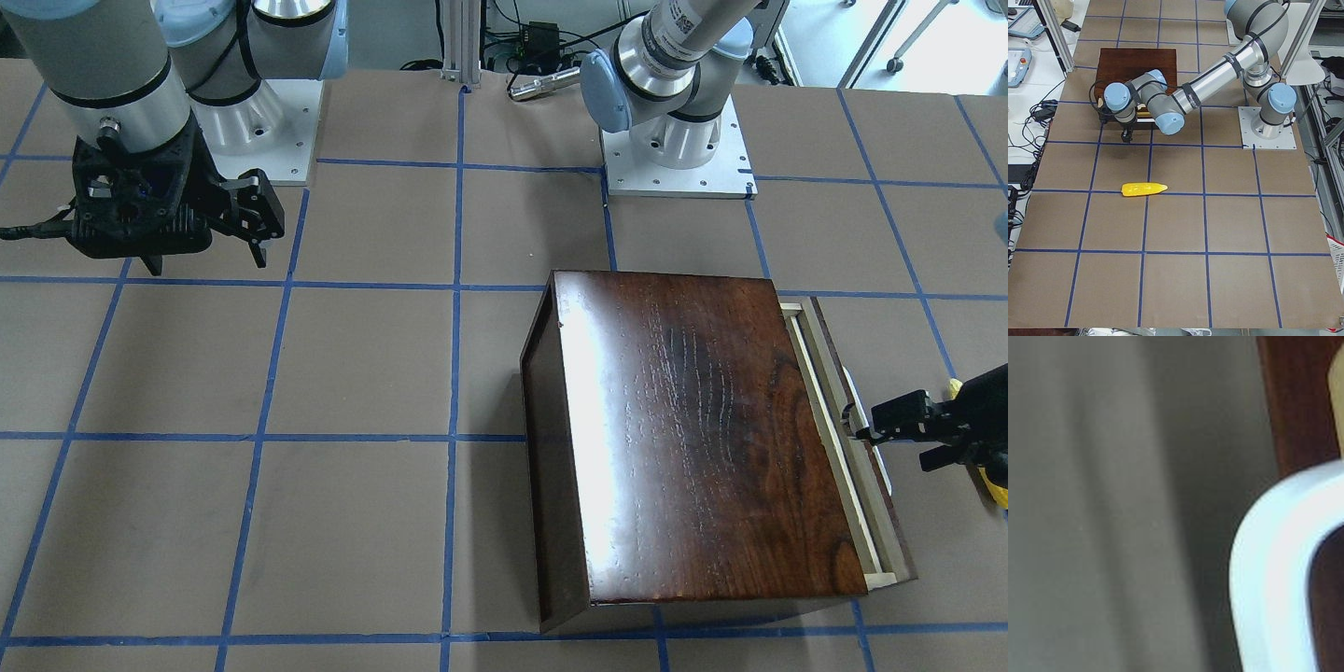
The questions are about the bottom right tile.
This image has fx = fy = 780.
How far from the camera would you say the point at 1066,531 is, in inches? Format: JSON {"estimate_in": 10.7}
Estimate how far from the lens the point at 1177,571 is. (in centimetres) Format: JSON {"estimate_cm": 29.3}
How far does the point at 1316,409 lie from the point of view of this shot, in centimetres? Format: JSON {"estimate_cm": 19.1}
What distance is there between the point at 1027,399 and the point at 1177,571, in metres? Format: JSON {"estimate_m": 0.084}
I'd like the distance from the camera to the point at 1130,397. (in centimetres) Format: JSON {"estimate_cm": 28.1}
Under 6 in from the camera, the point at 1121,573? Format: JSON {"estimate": false}
